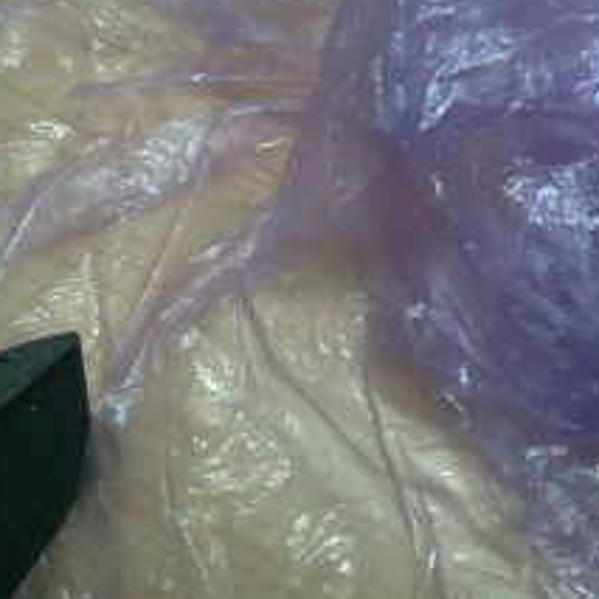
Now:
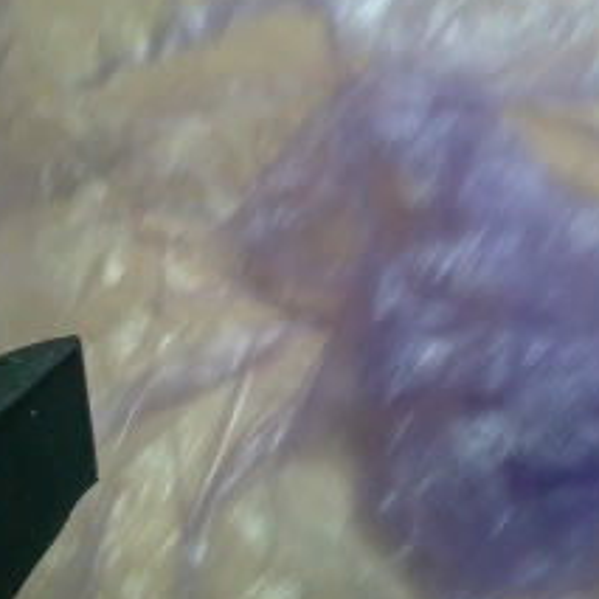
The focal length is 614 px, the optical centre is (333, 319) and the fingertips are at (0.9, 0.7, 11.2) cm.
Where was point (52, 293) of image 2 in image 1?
out of view
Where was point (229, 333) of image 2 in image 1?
[170, 130]
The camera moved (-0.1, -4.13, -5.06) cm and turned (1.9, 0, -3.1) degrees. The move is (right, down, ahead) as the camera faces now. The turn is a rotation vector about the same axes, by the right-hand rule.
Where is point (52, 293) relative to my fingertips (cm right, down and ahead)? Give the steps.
Match in image 1: out of view, so can't triangulate
Estimated depth ≈ 18.2 cm
Right of the camera = (x - centre x) * depth / focal length = (52 - 333) * 18.2 / 614 = -8.3 cm
Down from the camera = (y - centre y) * depth / focal length = (293 - 319) * 18.2 / 614 = -0.8 cm
From the fingertips = (right, down, depth) - fingertips = (-8.3, -0.8, 18.2) - (0.9, 0.7, 11.2) = (-9.2, -1.5, 7.0) cm
Between the fingers? no
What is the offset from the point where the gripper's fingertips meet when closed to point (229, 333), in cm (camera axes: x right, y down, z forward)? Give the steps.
Match in image 1: (170, 130)
Lens distortion: small
With the camera's turn undone = (170, 130) rotated by (-1.9, 0, 3.1) degrees = (181, 144)
Shift in y = 144 - 333 = -189 px
Pixels from centre = 144 - 319 = -175 px
Depth = (focal length * move down - pixels from centre * move ahead) / shift = (614 * (-4.13) - (-175) * (-5.06)) / (-189) = (-2535.82 - 885.5) / (-189) = -3421.32 / (-189) = 18.1 cm
Right of the camera = (x - centre x) * depth / focal length = (229 - 333) * 18.1 / 614 = -3.1 cm
Down from the camera = (y - centre y) * depth / focal length = (333 - 319) * 18.1 / 614 = 0.4 cm
From the fingertips = (right, down, depth) - fingertips = (-3.1, 0.4, 18.1) - (0.9, 0.7, 11.2) = (-4.0, -0.3, 6.9) cm
Between the fingers? no
